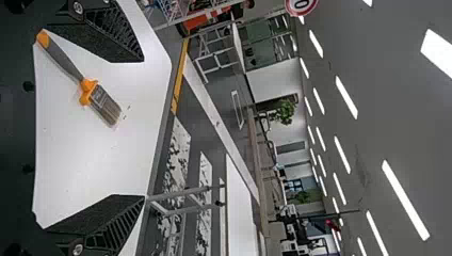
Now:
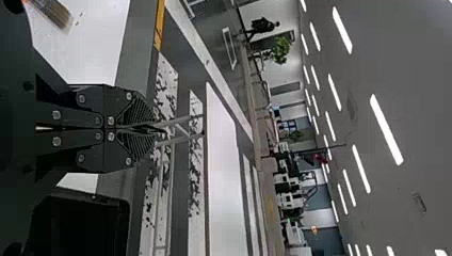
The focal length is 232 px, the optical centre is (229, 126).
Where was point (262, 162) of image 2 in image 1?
[269, 227]
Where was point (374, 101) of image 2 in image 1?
[387, 167]
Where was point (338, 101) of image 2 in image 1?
[346, 164]
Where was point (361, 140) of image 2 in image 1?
[376, 206]
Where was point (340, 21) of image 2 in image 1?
[344, 89]
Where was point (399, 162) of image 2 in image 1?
[424, 237]
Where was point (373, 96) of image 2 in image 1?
[385, 162]
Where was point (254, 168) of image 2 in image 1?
[261, 233]
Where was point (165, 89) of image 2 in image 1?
[178, 152]
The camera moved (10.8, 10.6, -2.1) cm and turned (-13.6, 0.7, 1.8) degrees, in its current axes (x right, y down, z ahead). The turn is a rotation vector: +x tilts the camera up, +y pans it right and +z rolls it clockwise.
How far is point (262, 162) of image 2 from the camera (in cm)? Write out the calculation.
Same point in image 1: (269, 227)
Lens distortion: small
Corrected for the turn = (269, 227) rotated by (13.6, -0.7, -1.8) degrees = (266, 165)
Disparity in x = 266 - 262 = 4 px, too small to triangulate
Depth by eye ~ 670.1 cm
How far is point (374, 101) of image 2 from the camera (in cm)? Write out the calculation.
Same point in image 1: (387, 167)
Lens distortion: small
Corrected for the turn = (387, 167) rotated by (13.6, -0.7, -1.8) degrees = (382, 107)
Disparity in x = 382 - 374 = 8 px, too small to triangulate
Depth by eye ~ 402.0 cm
